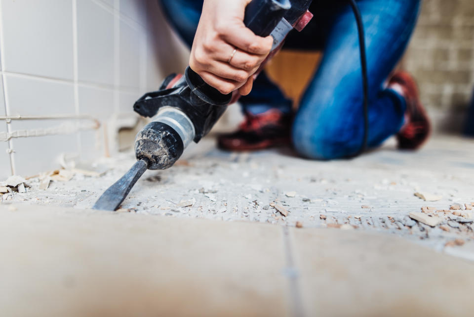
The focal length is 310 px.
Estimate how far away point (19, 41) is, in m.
0.409
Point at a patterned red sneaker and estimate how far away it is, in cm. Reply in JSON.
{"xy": [412, 113], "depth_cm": 80.0}
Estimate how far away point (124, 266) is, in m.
0.252
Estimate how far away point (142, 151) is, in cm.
38.2
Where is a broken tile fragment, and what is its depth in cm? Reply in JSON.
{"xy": [425, 218], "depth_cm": 35.2}
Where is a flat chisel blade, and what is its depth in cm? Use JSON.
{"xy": [121, 188], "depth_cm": 36.4}
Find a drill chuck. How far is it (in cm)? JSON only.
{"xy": [164, 138], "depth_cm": 37.5}
